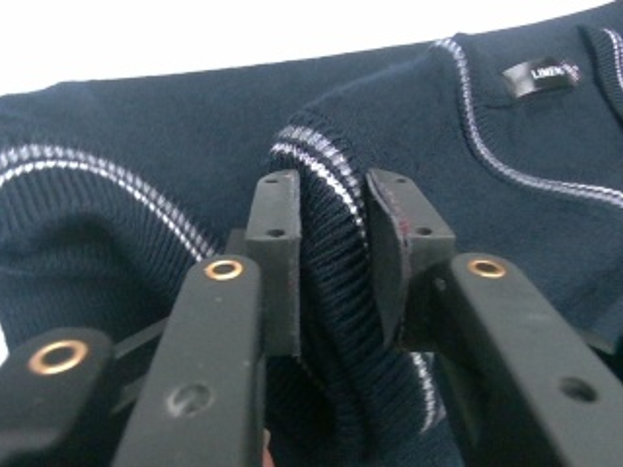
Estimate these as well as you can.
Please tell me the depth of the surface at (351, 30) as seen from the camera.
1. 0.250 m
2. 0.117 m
1
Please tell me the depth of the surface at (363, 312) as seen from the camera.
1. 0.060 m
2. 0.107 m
2
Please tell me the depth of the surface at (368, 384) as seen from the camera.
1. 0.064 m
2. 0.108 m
2
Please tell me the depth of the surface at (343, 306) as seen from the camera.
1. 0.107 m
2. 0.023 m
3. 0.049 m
1
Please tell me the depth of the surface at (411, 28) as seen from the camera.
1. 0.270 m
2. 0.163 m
1
